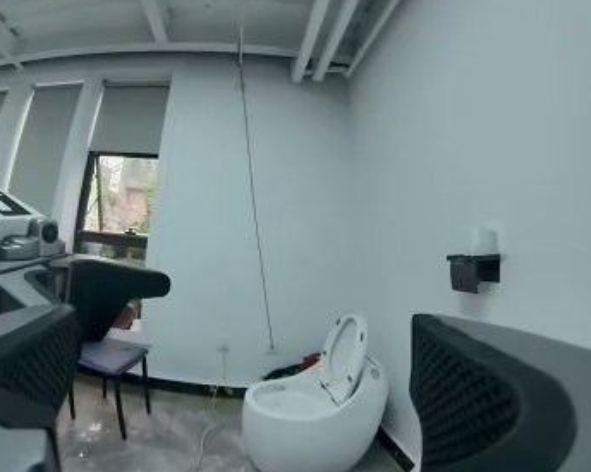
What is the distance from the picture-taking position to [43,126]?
1.60 metres

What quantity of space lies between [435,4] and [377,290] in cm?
167.5

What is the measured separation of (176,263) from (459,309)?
1687mm

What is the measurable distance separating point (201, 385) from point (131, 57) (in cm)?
287.5

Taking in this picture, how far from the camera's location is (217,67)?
189.9 cm

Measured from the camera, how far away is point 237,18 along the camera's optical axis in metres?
1.62

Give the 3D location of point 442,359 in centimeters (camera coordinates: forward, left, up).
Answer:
(7.4, -4.4, -3.7)

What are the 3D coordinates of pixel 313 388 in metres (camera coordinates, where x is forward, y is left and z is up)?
(1.356, -0.121, -0.814)

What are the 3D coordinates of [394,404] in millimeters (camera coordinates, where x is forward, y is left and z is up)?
(1370, -569, -927)

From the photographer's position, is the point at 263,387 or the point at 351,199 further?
the point at 351,199

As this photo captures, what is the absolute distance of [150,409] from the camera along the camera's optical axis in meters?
1.38

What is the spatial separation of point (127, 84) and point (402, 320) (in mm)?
2901

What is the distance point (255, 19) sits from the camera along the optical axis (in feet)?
5.44

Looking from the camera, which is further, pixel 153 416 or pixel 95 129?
pixel 95 129

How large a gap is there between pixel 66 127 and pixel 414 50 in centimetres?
286.9

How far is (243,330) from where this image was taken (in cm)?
184.2

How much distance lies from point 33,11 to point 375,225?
3.35 m

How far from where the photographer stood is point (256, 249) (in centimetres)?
189.1

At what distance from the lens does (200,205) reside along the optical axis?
181.5 cm

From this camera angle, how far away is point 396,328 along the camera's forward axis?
1483mm

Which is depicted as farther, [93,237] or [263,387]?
[93,237]
